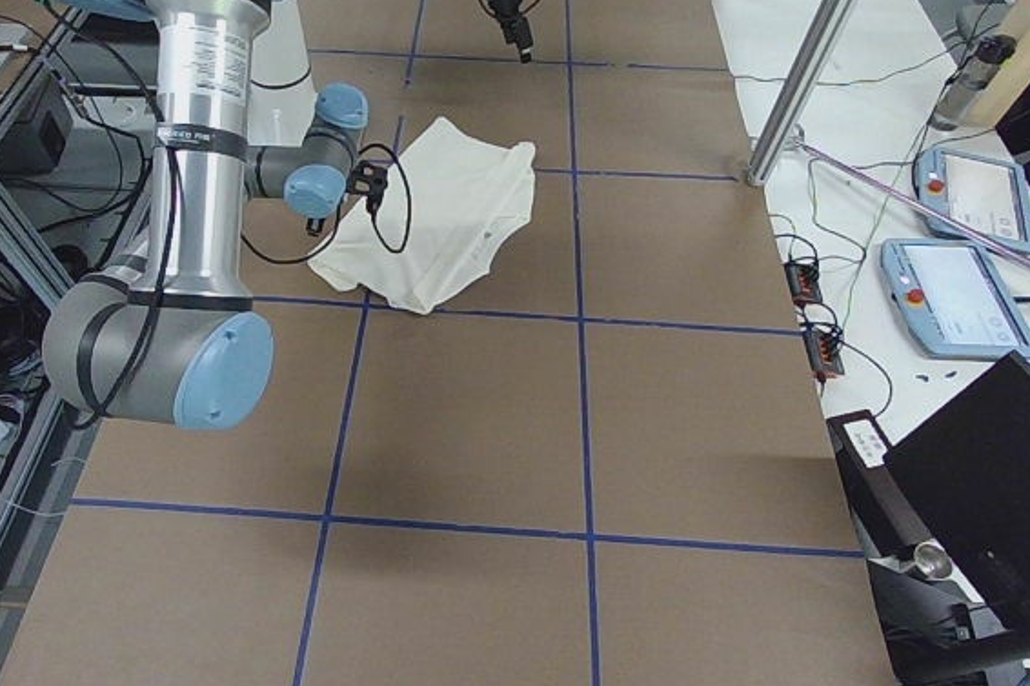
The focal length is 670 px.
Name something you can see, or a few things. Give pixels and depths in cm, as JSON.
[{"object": "white hook reacher stick", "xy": [799, 139], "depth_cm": 165.4}, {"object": "aluminium side frame", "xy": [31, 528], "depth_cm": 185.5}]
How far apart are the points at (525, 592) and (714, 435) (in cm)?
40.7
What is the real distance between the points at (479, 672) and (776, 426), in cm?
61.8
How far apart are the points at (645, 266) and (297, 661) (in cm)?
90.9
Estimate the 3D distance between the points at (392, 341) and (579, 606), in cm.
53.6
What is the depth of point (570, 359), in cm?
118.5
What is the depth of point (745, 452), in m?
1.085
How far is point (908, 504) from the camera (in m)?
0.994
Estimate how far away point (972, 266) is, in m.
1.408
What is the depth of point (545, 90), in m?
1.636
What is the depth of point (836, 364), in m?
1.275
